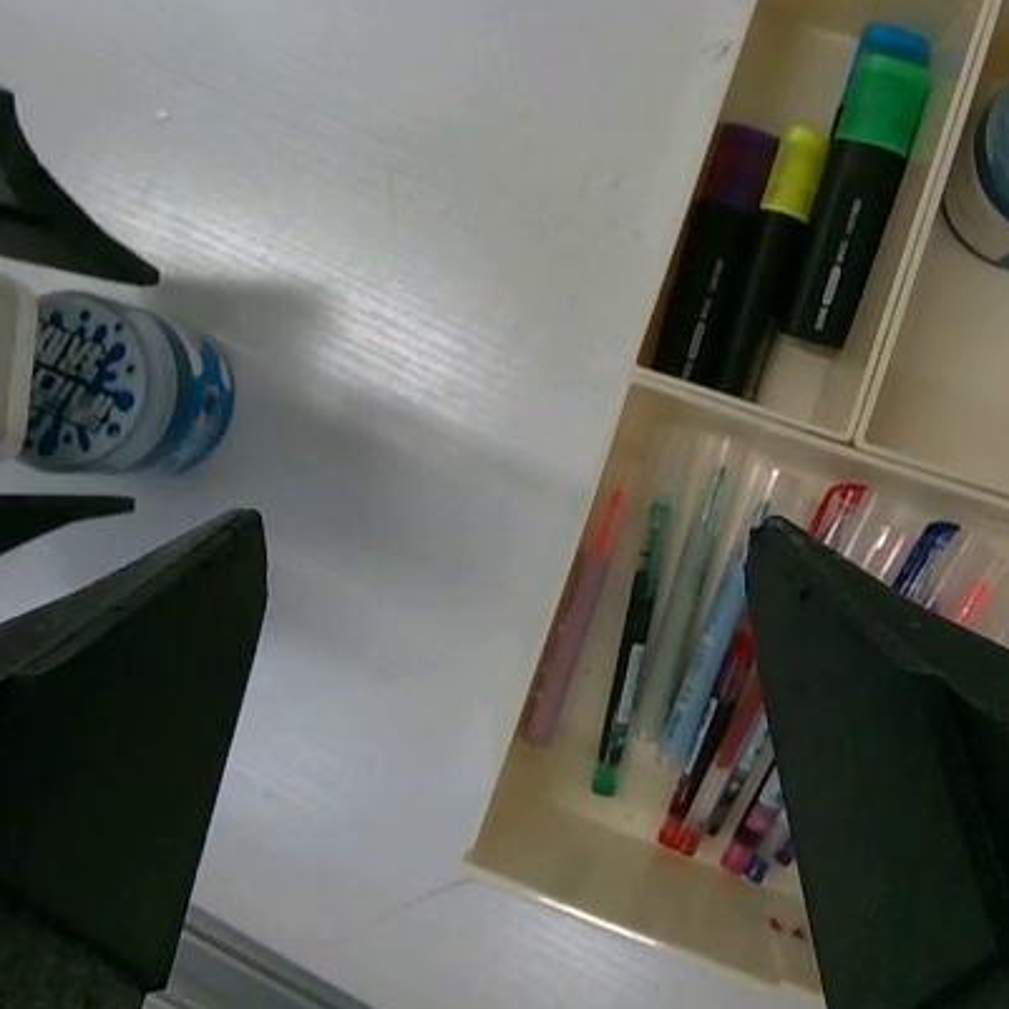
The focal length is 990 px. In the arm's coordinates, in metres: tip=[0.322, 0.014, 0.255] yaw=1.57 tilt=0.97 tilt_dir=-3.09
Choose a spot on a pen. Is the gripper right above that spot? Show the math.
Pen: pixel (564, 665)
Going straight down, the gripper lands at: (577, 519)
Offset right in the picture ≈ -0.005 m
Offset up in the picture ≈ -0.055 m
Picture right, in the arm's axes = (cos(yaw), sin(yaw)) = (cos(1.57), sin(1.57)) = (0.001, 1.000)
Picture up, in the arm's axes = (-sin(yaw), cos(yaw)) = (-1.000, 0.001)
Move = offset right * picture right + offset up * picture up = -0.005 * (0.001, 1.000) + (-0.055) * (-1.000, 0.001) = (0.055, -0.005) m
Target = tip + move = (0.322, 0.014) + (0.055, -0.005) = (0.377, 0.009) m
Distance to move = sqrt(0.055^2 + (-0.005)^2) = 0.055 m
Lined up (within 0.02 m)? 0.055 >= 0.02, so no
